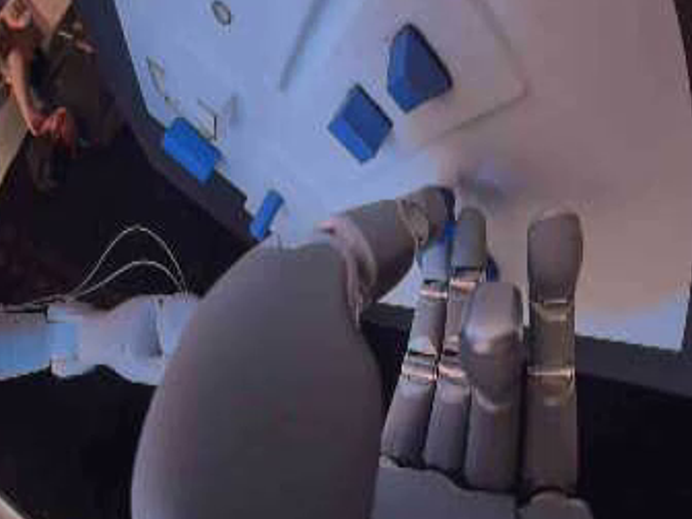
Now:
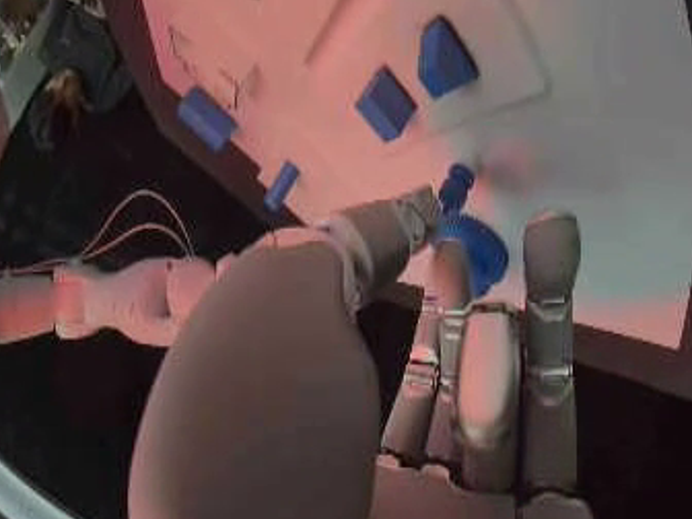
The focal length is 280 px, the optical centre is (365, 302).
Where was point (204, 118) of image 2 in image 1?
[189, 149]
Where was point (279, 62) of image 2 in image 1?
[254, 89]
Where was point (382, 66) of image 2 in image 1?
[353, 84]
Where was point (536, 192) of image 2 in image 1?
[522, 203]
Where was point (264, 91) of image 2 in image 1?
[243, 120]
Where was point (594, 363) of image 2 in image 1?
[594, 371]
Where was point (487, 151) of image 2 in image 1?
[466, 165]
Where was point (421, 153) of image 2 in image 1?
[398, 172]
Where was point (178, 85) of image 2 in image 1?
[162, 117]
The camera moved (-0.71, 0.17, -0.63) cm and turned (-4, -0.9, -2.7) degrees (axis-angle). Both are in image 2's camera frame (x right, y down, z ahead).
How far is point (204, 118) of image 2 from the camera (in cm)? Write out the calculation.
In image 1: (189, 149)
Lens distortion: too large to triangulate
Depth by eye ≈ 23.3 cm
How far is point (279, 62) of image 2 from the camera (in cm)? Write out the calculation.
In image 1: (254, 89)
Lens distortion: too large to triangulate
Depth by eye ≈ 14.2 cm
